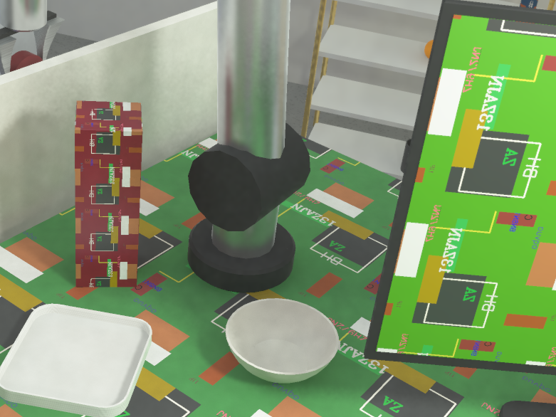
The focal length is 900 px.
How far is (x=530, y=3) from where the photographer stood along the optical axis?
2.568m

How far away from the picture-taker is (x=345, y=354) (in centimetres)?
105.4

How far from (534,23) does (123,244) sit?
1.894 feet

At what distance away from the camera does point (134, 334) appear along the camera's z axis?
103.7cm

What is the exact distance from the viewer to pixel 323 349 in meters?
1.026

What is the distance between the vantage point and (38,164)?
1.195m

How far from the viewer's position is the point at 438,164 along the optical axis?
2.430 ft

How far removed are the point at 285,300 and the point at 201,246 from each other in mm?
147

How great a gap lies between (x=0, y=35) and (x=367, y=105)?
1753 mm

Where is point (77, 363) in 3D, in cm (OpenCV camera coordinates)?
(-22.0, 16.9, 98.7)

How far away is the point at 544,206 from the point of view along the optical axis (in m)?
0.763

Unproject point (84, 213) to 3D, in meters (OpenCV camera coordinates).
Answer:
(-0.224, 0.006, 1.042)

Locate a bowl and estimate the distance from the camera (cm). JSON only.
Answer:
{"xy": [281, 339], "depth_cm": 105.6}

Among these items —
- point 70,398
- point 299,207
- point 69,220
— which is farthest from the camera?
point 299,207

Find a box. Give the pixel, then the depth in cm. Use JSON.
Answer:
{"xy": [107, 193], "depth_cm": 103.2}

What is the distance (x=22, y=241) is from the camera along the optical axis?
3.820ft

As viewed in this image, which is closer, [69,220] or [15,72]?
[15,72]

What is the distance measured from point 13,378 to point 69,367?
5.9cm

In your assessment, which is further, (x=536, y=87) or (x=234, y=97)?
(x=234, y=97)

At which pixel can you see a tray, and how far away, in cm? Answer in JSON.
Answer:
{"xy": [75, 361], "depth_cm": 99.0}
